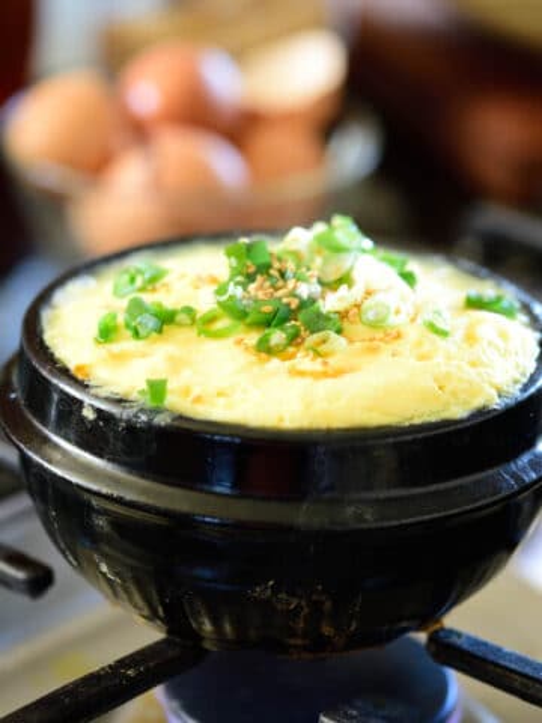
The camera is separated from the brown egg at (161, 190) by 53.0 centimetres.
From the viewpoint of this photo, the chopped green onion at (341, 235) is 36.1 centimetres away.
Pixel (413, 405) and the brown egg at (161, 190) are 21.8 centimetres apart.
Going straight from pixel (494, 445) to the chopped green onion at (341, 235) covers 5.9 centimetres.
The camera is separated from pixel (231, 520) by 32.7 centimetres.
